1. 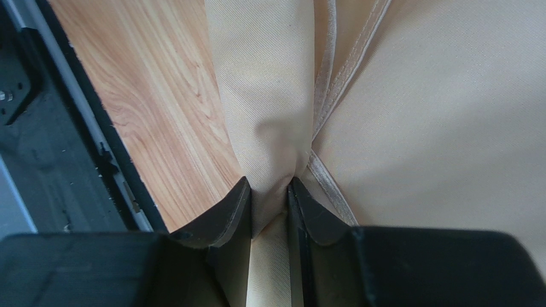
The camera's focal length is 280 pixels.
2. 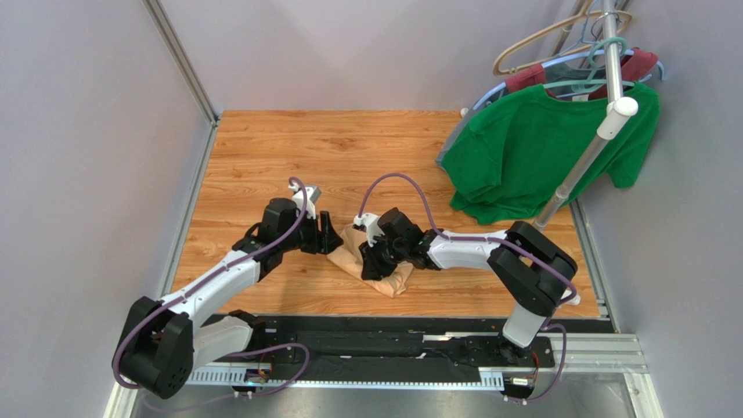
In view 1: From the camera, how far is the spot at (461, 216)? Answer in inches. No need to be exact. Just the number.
5
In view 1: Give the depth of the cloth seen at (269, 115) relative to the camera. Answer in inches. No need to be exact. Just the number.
5
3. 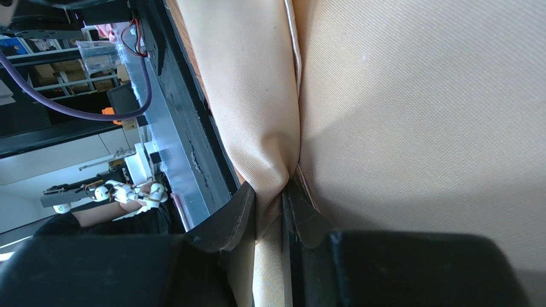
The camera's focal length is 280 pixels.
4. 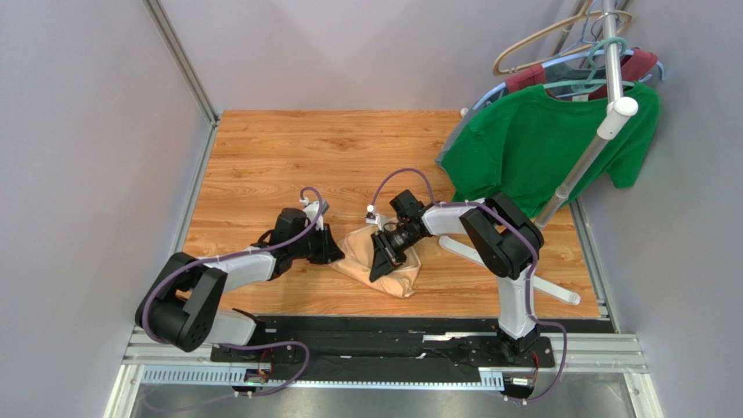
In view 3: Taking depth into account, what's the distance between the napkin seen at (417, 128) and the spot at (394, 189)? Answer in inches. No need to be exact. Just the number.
1
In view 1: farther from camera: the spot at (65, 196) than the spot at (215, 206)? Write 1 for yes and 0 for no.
1
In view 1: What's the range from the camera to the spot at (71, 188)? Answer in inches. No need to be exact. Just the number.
9
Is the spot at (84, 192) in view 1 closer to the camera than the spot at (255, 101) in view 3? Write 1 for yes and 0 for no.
0
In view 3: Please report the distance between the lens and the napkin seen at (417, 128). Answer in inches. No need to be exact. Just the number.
3
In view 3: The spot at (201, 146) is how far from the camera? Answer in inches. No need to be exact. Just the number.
12
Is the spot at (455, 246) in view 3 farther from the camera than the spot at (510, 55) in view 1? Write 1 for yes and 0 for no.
0
